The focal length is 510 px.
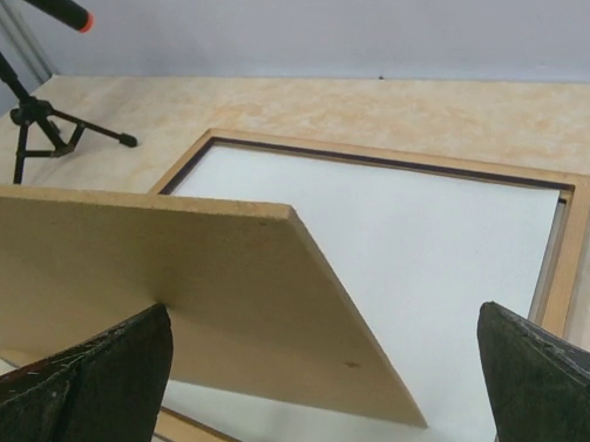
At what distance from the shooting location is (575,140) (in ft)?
1.610

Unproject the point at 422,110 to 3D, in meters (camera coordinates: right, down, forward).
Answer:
(0.152, -0.129, 0.591)

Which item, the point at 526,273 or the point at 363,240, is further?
the point at 363,240

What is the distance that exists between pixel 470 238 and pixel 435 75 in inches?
12.13

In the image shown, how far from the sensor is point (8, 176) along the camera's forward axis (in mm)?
722

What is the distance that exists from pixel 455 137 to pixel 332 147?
0.135 m

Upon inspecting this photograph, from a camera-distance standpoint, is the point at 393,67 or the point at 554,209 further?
the point at 393,67

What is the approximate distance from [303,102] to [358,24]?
0.403ft

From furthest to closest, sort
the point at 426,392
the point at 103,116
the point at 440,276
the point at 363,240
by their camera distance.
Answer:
the point at 103,116 > the point at 363,240 > the point at 440,276 > the point at 426,392

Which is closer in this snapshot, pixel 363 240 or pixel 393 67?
pixel 363 240

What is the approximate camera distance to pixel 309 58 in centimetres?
72.6

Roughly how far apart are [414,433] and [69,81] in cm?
84.2

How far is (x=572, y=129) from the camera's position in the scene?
50.1 centimetres

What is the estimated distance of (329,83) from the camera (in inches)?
27.15

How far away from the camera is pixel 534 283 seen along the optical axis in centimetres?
38.5

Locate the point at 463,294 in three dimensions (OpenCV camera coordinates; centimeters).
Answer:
(13.6, 5.9, 39.5)

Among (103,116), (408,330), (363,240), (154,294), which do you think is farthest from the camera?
(103,116)

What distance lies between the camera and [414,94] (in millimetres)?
620

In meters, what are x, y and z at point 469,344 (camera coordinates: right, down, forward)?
(0.130, 0.091, 0.363)

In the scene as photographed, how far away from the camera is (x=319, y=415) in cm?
35.4

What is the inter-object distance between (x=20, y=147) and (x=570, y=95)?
2.142 feet

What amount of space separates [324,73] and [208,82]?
17.7cm

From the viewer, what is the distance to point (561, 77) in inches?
23.20
